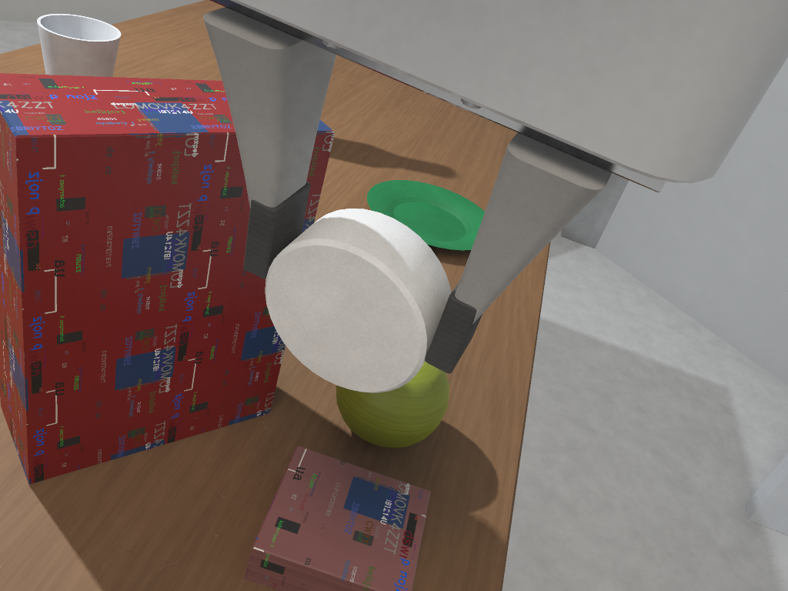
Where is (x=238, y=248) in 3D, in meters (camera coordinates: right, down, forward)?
(-0.083, -0.025, 0.365)

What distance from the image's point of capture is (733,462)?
197.8 centimetres

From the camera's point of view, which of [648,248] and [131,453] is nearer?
[131,453]

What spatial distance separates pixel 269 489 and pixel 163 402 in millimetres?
83

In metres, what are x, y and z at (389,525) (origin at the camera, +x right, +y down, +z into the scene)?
(-0.002, 0.128, 0.384)

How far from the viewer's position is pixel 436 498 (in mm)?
447

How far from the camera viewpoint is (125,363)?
36.6 centimetres

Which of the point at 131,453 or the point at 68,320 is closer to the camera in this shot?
the point at 68,320

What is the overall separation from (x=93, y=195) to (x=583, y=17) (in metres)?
0.240

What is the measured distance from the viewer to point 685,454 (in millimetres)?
1947

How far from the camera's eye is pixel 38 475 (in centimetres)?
37.7

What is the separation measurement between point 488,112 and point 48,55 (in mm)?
706

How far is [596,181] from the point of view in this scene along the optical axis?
0.142 metres

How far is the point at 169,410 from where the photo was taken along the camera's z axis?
1.338 ft

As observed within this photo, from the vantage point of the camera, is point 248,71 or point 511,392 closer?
point 248,71

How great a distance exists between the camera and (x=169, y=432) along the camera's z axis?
420 mm
